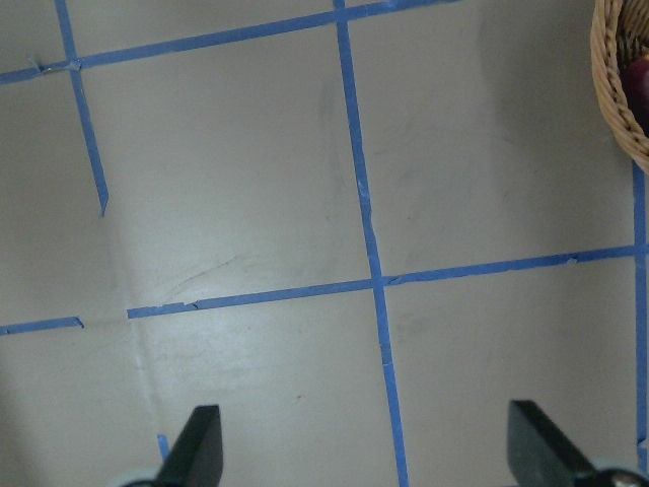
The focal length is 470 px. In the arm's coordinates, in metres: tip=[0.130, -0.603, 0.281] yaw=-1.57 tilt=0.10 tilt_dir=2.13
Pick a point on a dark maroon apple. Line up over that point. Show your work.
Dark maroon apple: pixel (634, 78)
Spot straight below the gripper: (365, 261)
Offset right in the picture: about 0.210 m
Offset up in the picture: about 0.152 m
Picture right, in the arm's axes = (cos(yaw), sin(yaw)) = (cos(-1.57), sin(-1.57)) = (0.001, -1.000)
Picture up, in the arm's axes = (-sin(yaw), cos(yaw)) = (1.000, 0.001)
Move = offset right * picture right + offset up * picture up = 0.210 * (0.001, -1.000) + 0.152 * (1.000, 0.001) = (0.152, -0.210) m
Goal = tip + move = (0.130, -0.603) + (0.152, -0.210) = (0.282, -0.813) m
Length of the move = sqrt(0.152^2 + (-0.210)^2) = 0.259 m
Lined up before moving (within 0.02 m)? 0.259 >= 0.02, so no
